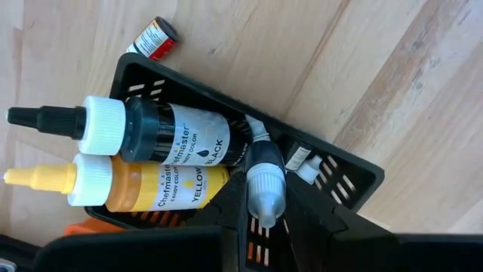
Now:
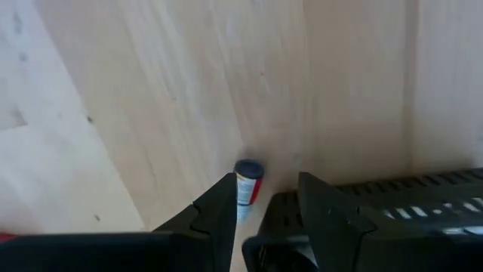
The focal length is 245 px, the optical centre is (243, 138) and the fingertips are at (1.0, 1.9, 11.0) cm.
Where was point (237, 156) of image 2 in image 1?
[162, 15]
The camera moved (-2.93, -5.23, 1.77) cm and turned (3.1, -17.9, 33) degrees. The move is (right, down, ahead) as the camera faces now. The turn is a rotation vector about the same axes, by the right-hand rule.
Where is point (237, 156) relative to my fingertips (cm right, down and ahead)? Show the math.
In image 1: (162, 15)
Lens distortion: small
Without the rotation = (162, 15) rotated by (-3.1, 17.9, -33) degrees = (194, 77)
Parallax in y = 77 - 156 = -79 px
Pixels from centre = 77 - 138 = -61 px
Depth = (focal length * move down - pixels from centre * move ahead) / parallax = (245 * (-5.23) - (-61) * 1.77) / (-79) = (-1281.35 - (-107.97)) / (-79) = -1173.38 / (-79) = 14.9 cm
Right of the camera = (x - centre x) * depth / focal length = (237 - 243) * 14.9 / 245 = -0.4 cm
Down from the camera = (y - centre y) * depth / focal length = (156 - 138) * 14.9 / 245 = 1.1 cm
From the fingertips = (right, down, depth) - fingertips = (-0.4, 1.1, 14.9) - (1.0, 1.9, 11.0) = (-1.4, -0.8, 3.9) cm
Between the fingers? no
